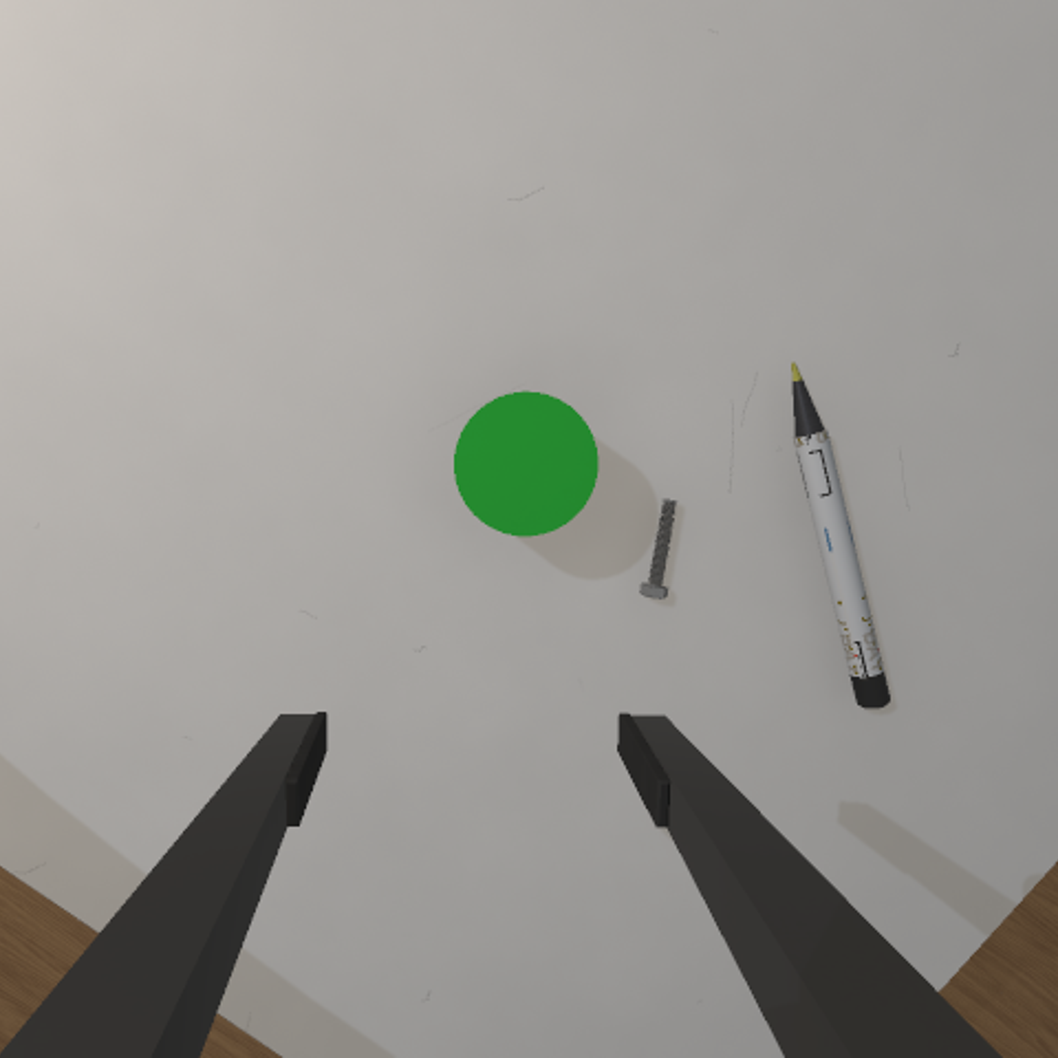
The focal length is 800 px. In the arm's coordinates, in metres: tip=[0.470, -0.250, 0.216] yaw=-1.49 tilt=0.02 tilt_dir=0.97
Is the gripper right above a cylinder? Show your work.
Cylinder: pixel (525, 463)
Where the gripper would land: (467, 585)
Offset right in the picture ≈ 0.019 m
Offset up in the picture ≈ 0.049 m
Picture right, in the arm's axes = (cos(yaw), sin(yaw)) = (cos(-1.49), sin(-1.49)) = (0.081, -0.997)
Picture up, in the arm's axes = (-sin(yaw), cos(yaw)) = (0.997, 0.081)
Move = offset right × picture right + offset up × picture up = 0.019 × (0.081, -0.997) + 0.049 × (0.997, 0.081) = (0.050, -0.015) m
Target = tip + move = (0.470, -0.250) + (0.050, -0.015) = (0.520, -0.265) m
Length of the move = √(0.050² + (-0.015)²) = 0.052 m
Lined up (within 0.02 m)? 0.052 ≥ 0.02, so no
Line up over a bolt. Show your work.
Bolt: pixel (660, 554)
Where the gripper would land: (467, 585)
Offset right in the picture ≈ 0.073 m
Offset up in the picture ≈ 0.013 m
Picture right, in the arm's axes = (cos(yaw), sin(yaw)) = (cos(-1.49), sin(-1.49)) = (0.081, -0.997)
Picture up, in the arm's axes = (-sin(yaw), cos(yaw)) = (0.997, 0.081)
Move = offset right × picture right + offset up × picture up = 0.073 × (0.081, -0.997) + 0.013 × (0.997, 0.081) = (0.019, -0.072) m
Target = tip + move = (0.470, -0.250) + (0.019, -0.072) = (0.489, -0.322) m
Length of the move = √(0.019² + (-0.072)²) = 0.074 m
Lined up before the move (within 0.02 m)? 0.074 ≥ 0.02, so no
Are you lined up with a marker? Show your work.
Marker: pixel (838, 549)
Where the gripper would land: (467, 585)
Offset right in the picture ≈ 0.138 m
Offset up in the picture ≈ 0.017 m
Picture right, in the arm's axes = (cos(yaw), sin(yaw)) = (cos(-1.49), sin(-1.49)) = (0.081, -0.997)
Picture up, in the arm's axes = (-sin(yaw), cos(yaw)) = (0.997, 0.081)
Move = offset right × picture right + offset up × picture up = 0.138 × (0.081, -0.997) + 0.017 × (0.997, 0.081) = (0.028, -0.136) m
Target = tip + move = (0.470, -0.250) + (0.028, -0.136) = (0.498, -0.386) m
Length of the move = √(0.028² + (-0.136)²) = 0.139 m
Lined up (within 0.02 m)? 0.139 ≥ 0.02, so no
